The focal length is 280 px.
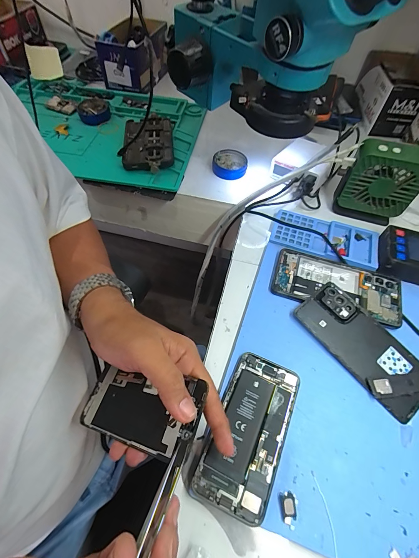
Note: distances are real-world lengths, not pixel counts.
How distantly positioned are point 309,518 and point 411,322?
0.801 ft

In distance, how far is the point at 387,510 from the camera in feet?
0.805

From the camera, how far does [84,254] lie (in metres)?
0.319

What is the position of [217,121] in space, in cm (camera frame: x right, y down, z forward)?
(1.6, -32.1, 56.9)

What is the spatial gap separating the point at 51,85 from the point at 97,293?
63.5 cm

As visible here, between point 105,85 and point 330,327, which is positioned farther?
point 105,85

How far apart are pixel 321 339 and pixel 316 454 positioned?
11.5cm

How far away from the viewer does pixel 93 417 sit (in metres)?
0.265

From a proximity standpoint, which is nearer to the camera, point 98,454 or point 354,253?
point 98,454

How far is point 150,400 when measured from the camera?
248mm

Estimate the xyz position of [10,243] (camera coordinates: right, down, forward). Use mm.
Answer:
(-151, -27, 212)

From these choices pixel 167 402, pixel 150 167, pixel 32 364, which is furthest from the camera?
pixel 150 167

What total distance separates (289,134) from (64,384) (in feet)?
1.313

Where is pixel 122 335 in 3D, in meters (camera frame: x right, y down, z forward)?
(-0.067, 0.044, 0.217)

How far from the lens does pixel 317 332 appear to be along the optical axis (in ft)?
1.066

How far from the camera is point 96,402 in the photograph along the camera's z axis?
0.908 feet

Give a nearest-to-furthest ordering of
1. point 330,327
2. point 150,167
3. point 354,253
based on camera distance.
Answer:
point 330,327
point 354,253
point 150,167

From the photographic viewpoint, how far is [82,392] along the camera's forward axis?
0.305m

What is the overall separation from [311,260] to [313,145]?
23.3 cm

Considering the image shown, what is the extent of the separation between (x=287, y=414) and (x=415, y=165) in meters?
0.350

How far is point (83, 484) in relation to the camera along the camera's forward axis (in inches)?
13.29

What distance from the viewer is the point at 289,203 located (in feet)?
1.481

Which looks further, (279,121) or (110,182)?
(110,182)
